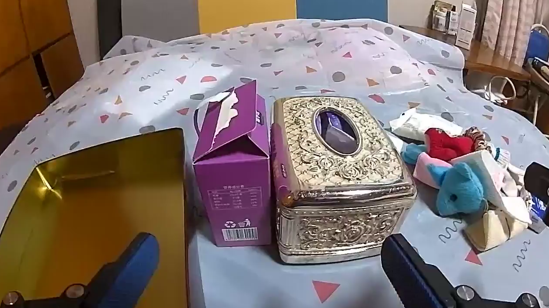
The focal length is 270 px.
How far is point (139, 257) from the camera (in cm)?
8.5
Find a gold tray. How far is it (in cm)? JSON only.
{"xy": [81, 205], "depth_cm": 31.3}
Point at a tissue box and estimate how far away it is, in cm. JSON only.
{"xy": [231, 152], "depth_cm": 20.3}
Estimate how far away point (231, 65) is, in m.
0.670
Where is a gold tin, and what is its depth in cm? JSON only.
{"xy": [340, 204], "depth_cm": 19.5}
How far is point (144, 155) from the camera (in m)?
0.365
